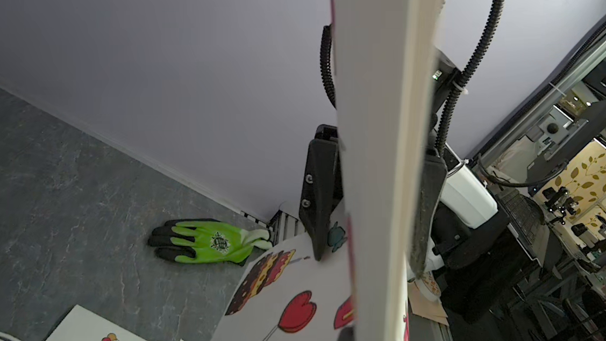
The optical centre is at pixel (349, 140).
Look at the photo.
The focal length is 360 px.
Input: Measured from the camera, what are the coordinates of the green glove along x right, y up, z backward? Please use centimeters.
Output: (-29.9, -17.1, -64.7)
